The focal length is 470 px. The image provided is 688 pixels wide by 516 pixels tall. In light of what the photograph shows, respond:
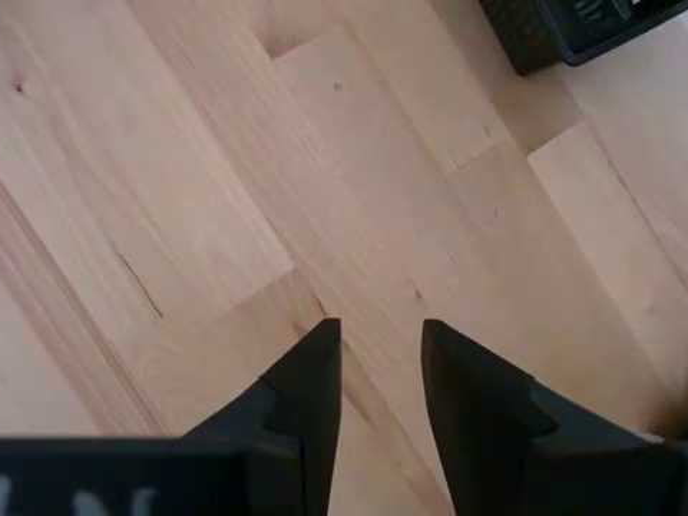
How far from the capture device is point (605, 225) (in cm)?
26.4

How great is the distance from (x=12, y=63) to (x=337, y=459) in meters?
0.249

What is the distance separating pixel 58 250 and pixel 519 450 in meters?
0.226

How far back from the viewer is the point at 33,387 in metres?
0.213

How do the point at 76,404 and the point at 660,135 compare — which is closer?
the point at 76,404

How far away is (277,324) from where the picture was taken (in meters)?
0.232

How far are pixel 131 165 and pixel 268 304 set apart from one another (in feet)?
0.314

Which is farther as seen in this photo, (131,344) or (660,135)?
(660,135)

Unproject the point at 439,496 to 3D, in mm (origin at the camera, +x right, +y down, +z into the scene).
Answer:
(49, 123, 237)

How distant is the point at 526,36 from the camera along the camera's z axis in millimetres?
234

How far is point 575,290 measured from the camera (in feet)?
0.845

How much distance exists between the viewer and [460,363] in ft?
0.262

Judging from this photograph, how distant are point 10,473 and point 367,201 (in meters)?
0.218

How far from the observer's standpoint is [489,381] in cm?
7.2

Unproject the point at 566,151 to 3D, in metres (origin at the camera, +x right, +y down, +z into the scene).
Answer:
(0.128, -0.061, 0.264)

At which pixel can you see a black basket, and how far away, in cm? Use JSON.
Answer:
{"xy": [586, 22], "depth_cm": 27.3}

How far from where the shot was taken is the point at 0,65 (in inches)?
8.70

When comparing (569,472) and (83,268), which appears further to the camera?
(83,268)
